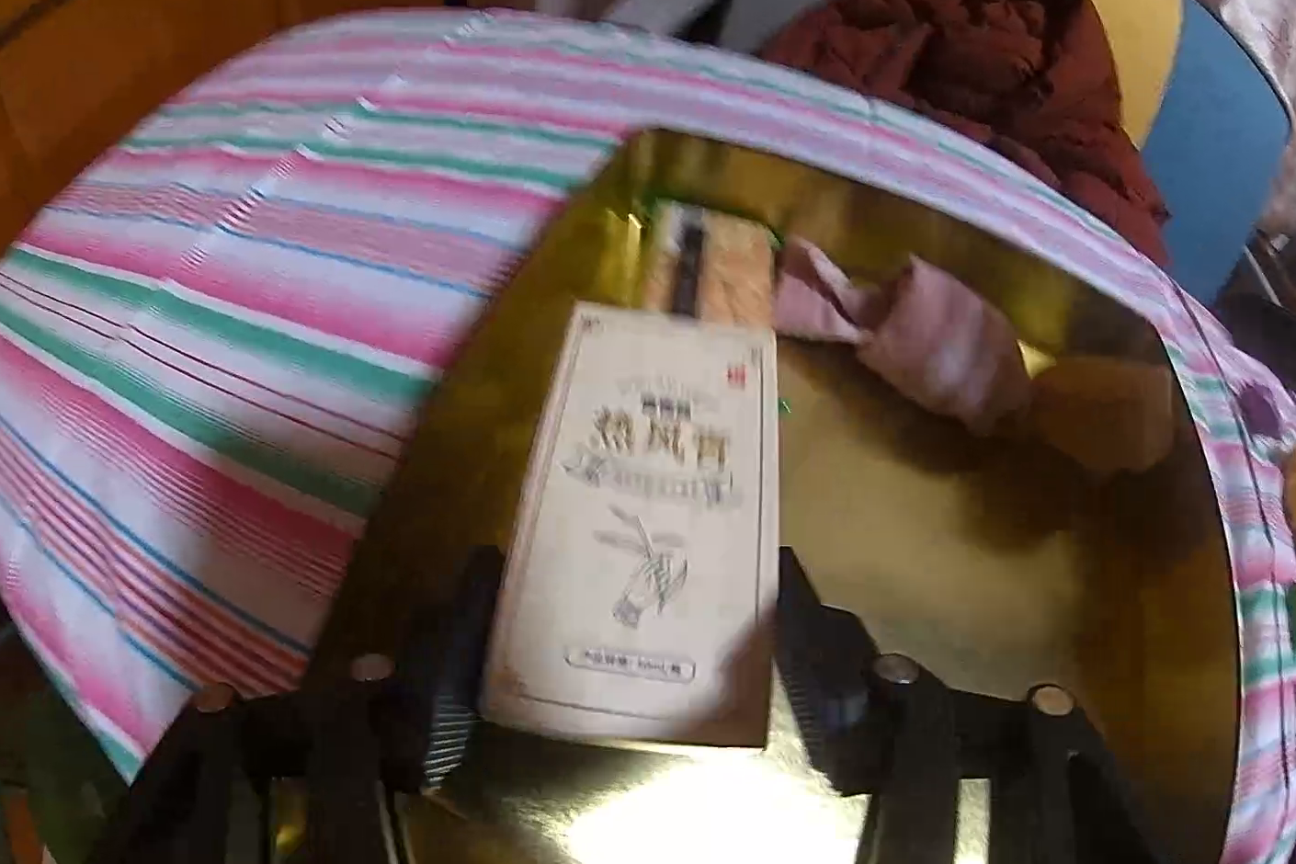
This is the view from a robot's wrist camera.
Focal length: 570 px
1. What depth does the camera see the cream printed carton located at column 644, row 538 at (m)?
0.10 metres.
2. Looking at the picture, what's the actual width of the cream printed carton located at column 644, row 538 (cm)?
5 centimetres.
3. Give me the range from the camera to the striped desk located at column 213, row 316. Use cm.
19 centimetres.
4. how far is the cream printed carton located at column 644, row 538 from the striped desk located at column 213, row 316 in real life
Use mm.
214 millimetres.
